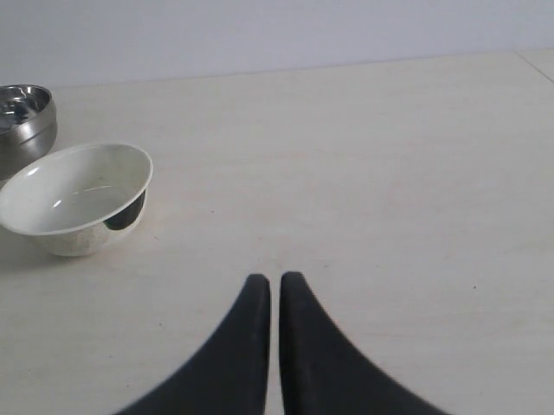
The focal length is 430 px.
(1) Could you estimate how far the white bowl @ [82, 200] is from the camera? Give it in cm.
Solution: 41.2
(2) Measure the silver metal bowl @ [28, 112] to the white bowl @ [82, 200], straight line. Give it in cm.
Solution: 17.8
